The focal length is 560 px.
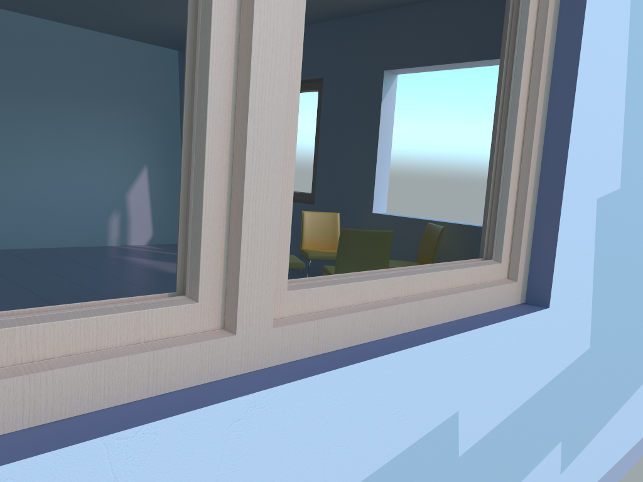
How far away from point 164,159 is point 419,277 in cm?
646

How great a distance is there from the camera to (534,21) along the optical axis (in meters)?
1.39

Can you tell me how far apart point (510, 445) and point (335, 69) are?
4.50 metres

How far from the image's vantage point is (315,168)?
5643 mm

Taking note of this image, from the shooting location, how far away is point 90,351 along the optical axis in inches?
27.0

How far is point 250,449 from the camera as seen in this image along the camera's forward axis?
78cm

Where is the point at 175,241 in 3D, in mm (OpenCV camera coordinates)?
(-1901, 12, 7251)

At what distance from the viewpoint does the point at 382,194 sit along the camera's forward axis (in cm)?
514

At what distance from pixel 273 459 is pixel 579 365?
4.05 ft

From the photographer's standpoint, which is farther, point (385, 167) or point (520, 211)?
point (385, 167)

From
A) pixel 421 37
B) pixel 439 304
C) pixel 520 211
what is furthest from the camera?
pixel 421 37

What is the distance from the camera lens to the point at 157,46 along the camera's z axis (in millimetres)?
7065

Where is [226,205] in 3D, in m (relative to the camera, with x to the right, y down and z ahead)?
(-0.14, -0.05, 0.80)

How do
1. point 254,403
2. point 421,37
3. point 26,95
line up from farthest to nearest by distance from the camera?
point 26,95
point 421,37
point 254,403

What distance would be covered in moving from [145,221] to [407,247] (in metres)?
3.64

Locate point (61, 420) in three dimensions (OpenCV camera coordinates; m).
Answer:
(-0.30, 0.21, 0.65)

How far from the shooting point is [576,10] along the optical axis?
4.58ft

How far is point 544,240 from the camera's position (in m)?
1.47

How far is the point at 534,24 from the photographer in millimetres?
1395

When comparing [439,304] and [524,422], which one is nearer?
[439,304]

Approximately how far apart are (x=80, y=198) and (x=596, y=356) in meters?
5.92

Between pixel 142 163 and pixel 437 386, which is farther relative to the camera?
pixel 142 163

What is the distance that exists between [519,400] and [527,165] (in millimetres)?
598
